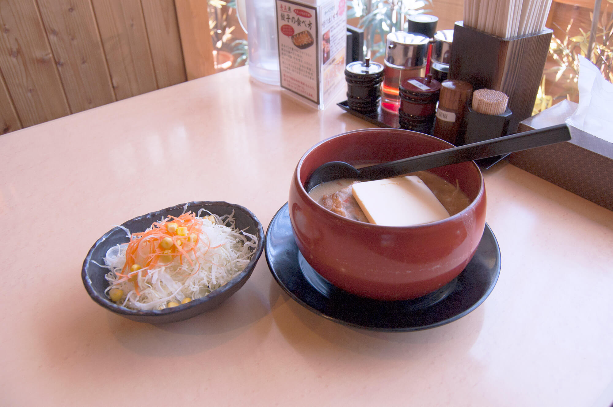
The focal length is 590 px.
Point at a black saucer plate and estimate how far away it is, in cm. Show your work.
Position in the image: (371, 308)
Edges: (272, 273), (485, 297)
Size in the image = sqrt((485 - 272)**2 + (297 - 273)**2) = 214 px
True size ~ 16.5 cm
Distance from the camera = focal length * true size / size in the image = 590 * 16.5 / 214 = 45.5 cm
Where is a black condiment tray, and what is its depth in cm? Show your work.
Position in the image: (393, 123)
Edges: (337, 102), (496, 162)
Size in the image = sqrt((496 - 337)**2 + (162 - 102)**2) = 170 px
True size ~ 21.3 cm
Distance from the camera = focal length * true size / size in the image = 590 * 21.3 / 170 = 73.9 cm
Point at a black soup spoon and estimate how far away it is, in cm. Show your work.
Position in the image: (440, 157)
Edges: (306, 181), (569, 133)
Size in the image = sqrt((569 - 306)**2 + (181 - 133)**2) = 267 px
True size ~ 20.8 cm
Distance from the camera = focal length * true size / size in the image = 590 * 20.8 / 267 = 46.0 cm
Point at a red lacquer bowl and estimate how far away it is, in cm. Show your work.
Position in the image: (383, 244)
Edges: (289, 198), (475, 246)
Size in the image = sqrt((475 - 289)**2 + (246 - 198)**2) = 192 px
True size ~ 13.7 cm
Distance from the camera = focal length * true size / size in the image = 590 * 13.7 / 192 = 42.1 cm
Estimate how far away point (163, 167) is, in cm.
67.1
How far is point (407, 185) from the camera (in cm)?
48.4
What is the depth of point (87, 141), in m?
0.727
